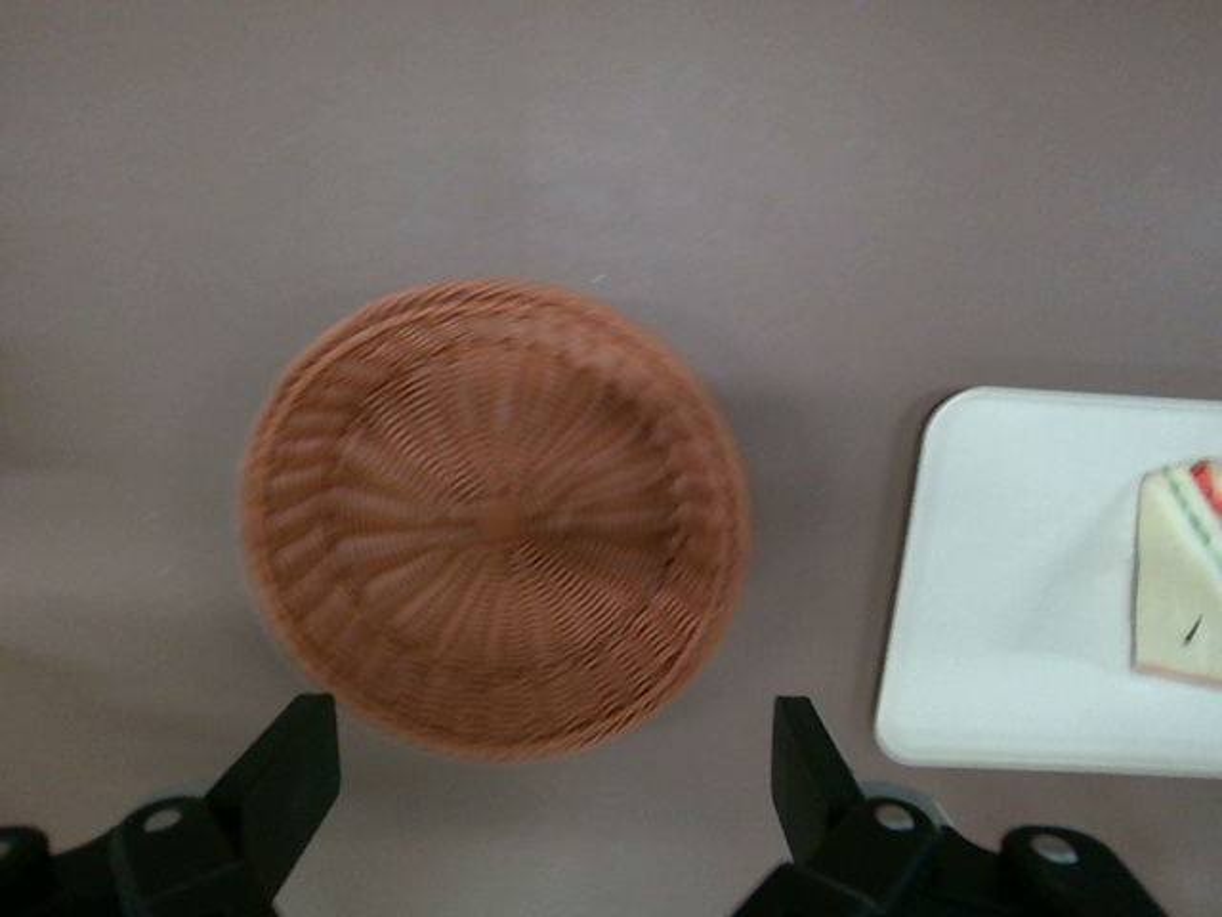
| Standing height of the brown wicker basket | 0.06 meters. |
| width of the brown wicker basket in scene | 0.29 meters. |
